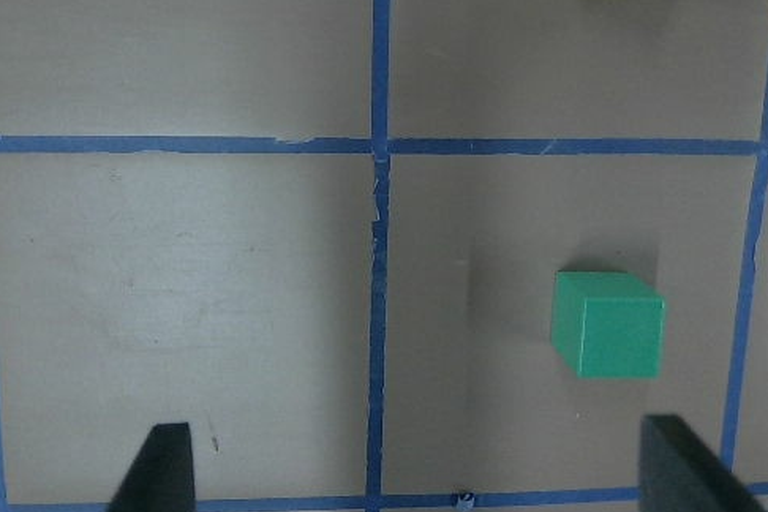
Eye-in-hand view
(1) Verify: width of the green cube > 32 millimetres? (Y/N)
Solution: Y
